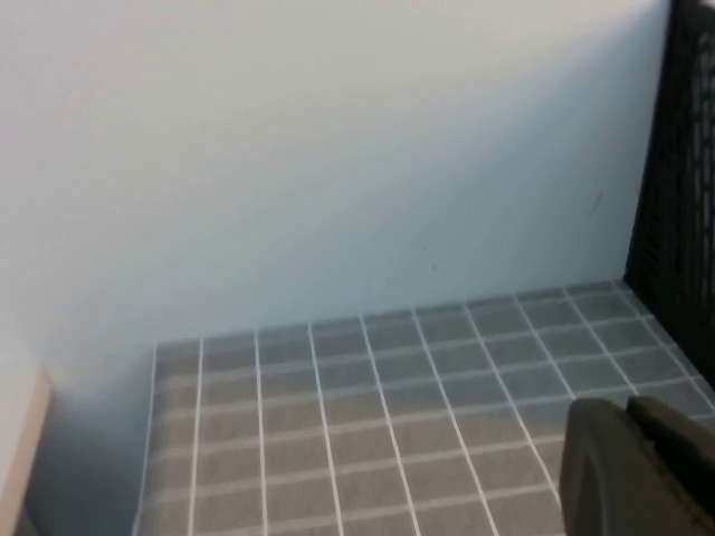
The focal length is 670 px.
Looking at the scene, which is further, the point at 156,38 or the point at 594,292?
the point at 594,292

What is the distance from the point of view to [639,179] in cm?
63.1

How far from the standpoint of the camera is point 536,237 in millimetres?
652

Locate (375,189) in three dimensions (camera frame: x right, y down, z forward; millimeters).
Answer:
(20, -77, 591)

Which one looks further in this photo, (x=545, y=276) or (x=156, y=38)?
(x=545, y=276)

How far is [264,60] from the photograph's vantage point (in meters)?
0.51

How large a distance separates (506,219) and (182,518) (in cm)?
38.0

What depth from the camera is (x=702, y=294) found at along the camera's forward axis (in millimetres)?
565

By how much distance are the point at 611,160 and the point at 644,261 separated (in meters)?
0.11

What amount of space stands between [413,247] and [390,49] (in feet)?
0.62

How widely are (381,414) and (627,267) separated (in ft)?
1.02

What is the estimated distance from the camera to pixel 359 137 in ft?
1.84

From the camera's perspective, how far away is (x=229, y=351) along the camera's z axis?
2.101 ft

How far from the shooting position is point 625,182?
2.073 feet

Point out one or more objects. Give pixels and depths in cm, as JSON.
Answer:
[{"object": "stand", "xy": [682, 168], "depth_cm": 56.5}]

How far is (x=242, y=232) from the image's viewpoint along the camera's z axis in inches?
23.40

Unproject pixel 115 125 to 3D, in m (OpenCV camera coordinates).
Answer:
(-0.182, -0.116, 0.520)
